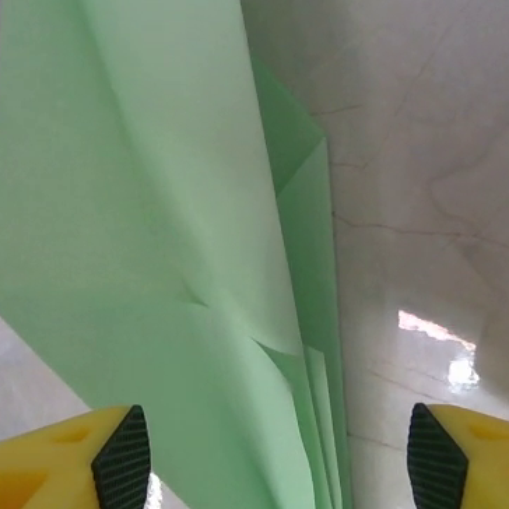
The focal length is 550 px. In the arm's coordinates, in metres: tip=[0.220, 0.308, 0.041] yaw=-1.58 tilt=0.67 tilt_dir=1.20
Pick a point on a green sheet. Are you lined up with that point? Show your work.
Green sheet: pixel (155, 252)
Where the gripper would land if it went straight down: (364, 360)
Gap right in the picture ≈ -0.055 m
Gap up in the picture ≈ 0.016 m
Picture right, in the arm's axes = (cos(yaw), sin(yaw)) = (cos(-1.58), sin(-1.58)) = (-0.009, -1.000)
Picture up, in the arm's axes = (-sin(yaw), cos(yaw)) = (1.000, -0.009)
Move = gap right · picture right + gap up · picture up = -0.055 · (-0.009, -1.000) + 0.016 · (1.000, -0.009) = (0.016, 0.055) m
Target = tip + move = (0.220, 0.308) + (0.016, 0.055) = (0.236, 0.363) m
Length of the move = √(0.016² + 0.055²) = 0.057 m
Lined up (within 0.02 m)? 0.057 ≥ 0.02, so no
